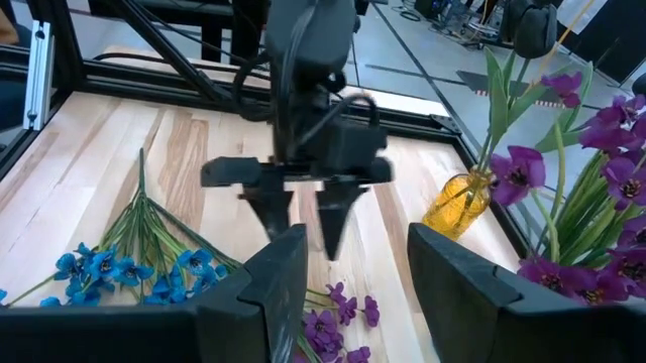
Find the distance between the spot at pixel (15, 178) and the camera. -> ~39.5cm
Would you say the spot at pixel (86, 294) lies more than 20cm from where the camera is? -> Yes
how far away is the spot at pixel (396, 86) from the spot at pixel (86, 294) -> ~286.4cm
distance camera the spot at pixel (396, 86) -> ~287.2cm
